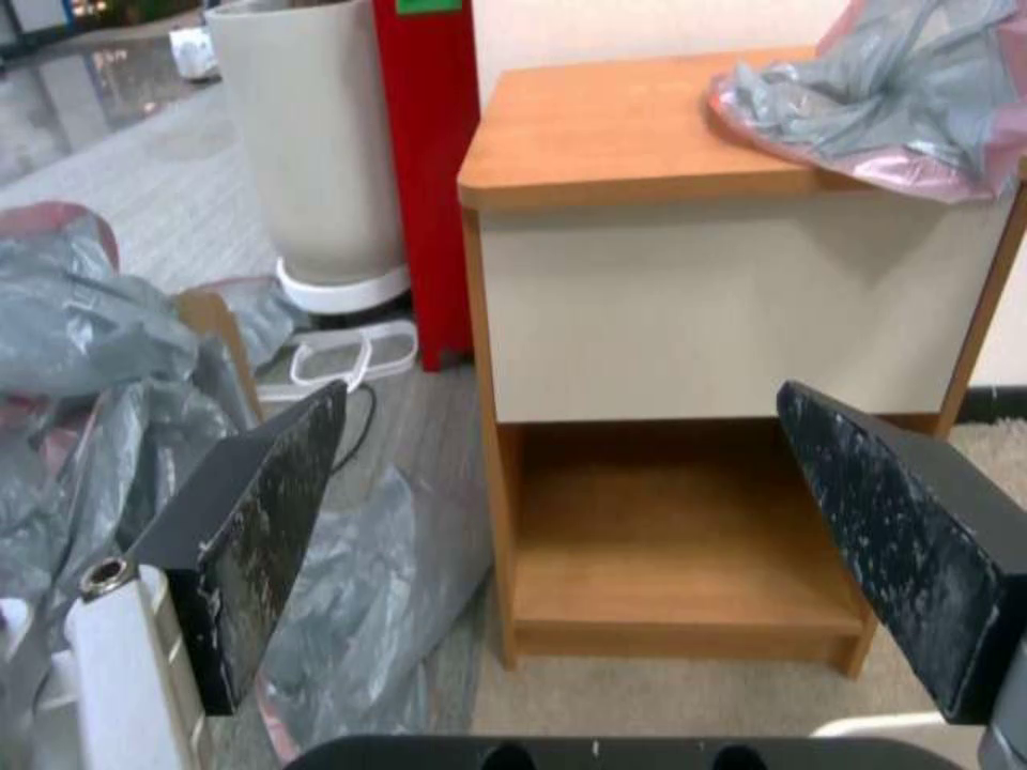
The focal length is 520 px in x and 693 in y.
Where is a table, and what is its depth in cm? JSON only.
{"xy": [641, 310], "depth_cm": 39.7}
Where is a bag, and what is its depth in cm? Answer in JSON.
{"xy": [888, 97], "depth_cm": 35.5}
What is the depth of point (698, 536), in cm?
62.5
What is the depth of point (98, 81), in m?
3.437
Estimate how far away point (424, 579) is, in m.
0.569
